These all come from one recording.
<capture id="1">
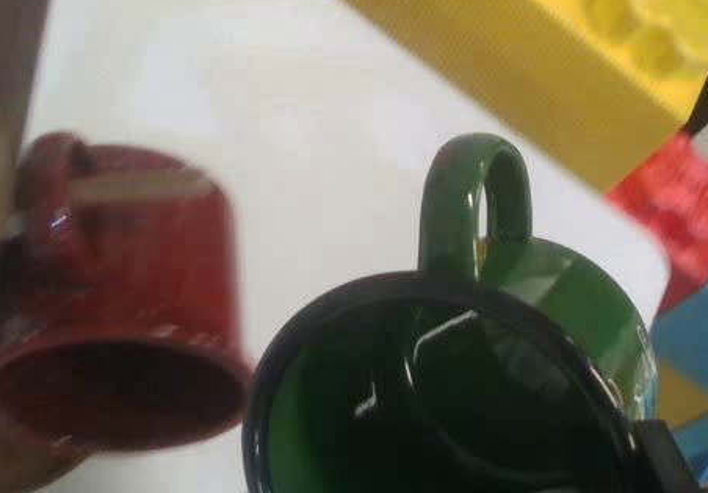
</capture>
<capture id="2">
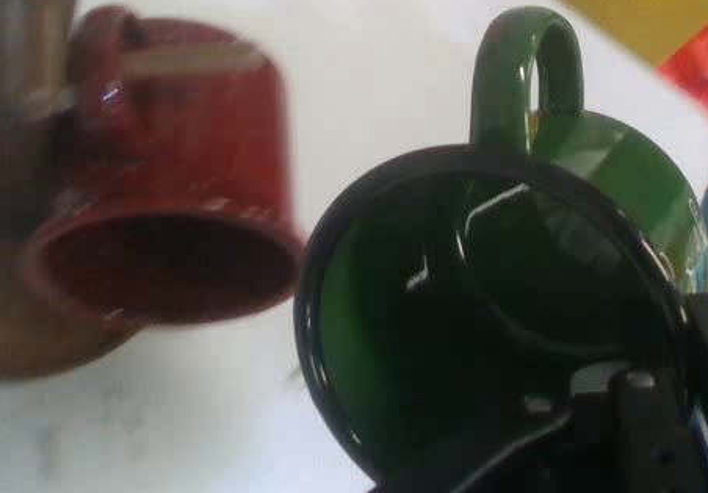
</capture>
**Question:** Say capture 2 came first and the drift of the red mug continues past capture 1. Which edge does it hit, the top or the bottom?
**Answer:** the bottom

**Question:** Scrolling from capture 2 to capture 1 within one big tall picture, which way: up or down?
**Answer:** up

